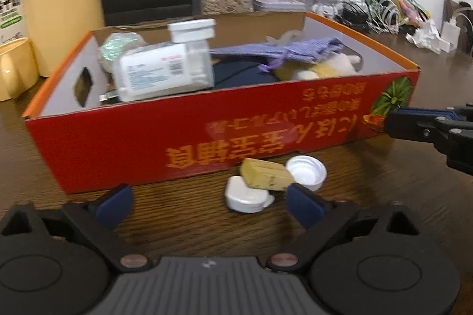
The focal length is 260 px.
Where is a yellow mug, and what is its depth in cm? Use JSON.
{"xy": [10, 68], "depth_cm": 26.8}
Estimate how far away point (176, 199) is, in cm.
16.8
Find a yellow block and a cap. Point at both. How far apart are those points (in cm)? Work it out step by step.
Yellow block: pixel (260, 174), depth ≈ 15.4 cm
Cap: pixel (308, 171), depth ≈ 17.2 cm
Gap across the image ≈ 3.9 cm
Depth gap = 17.2 - 15.4 = 1.8 cm
Distance = √(gap across the image² + depth gap²) = √(3.9² + 1.8²) = 4.3 cm
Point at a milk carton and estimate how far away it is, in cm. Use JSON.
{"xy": [4, 6], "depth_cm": 33.4}
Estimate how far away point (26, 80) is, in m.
0.326
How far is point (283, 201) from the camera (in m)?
0.162
